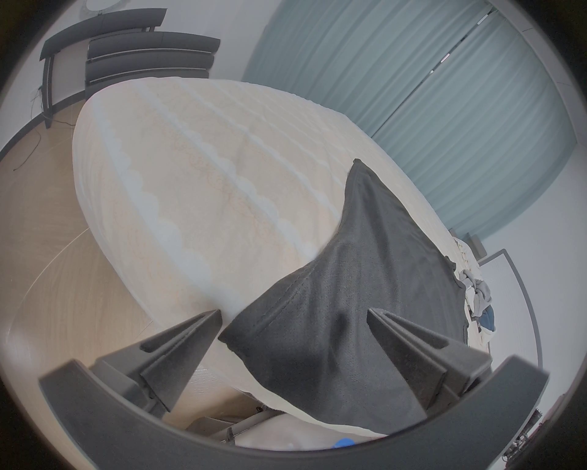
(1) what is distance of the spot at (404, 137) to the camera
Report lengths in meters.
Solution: approximately 1.088 m
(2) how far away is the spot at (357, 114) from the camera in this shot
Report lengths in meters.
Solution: approximately 1.198 m
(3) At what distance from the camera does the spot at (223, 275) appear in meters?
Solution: approximately 0.093 m
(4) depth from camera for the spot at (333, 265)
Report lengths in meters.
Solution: approximately 0.137 m
